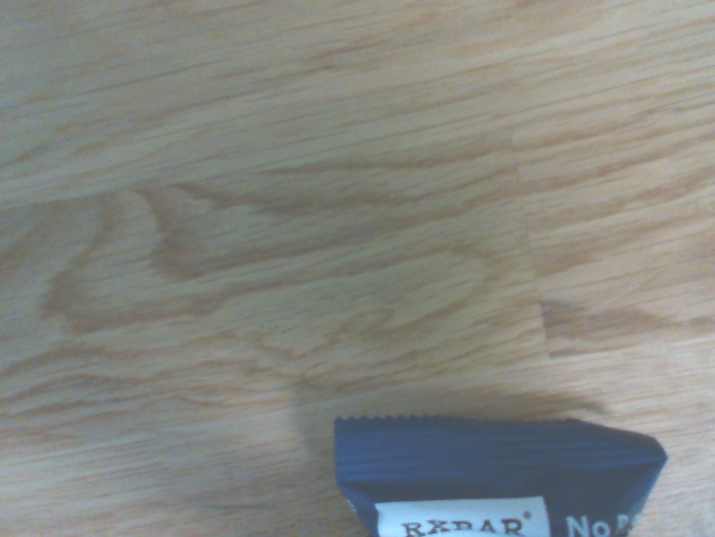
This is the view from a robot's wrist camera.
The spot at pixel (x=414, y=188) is 0.0cm above the work surface.
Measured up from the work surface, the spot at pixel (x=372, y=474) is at 1.7cm.
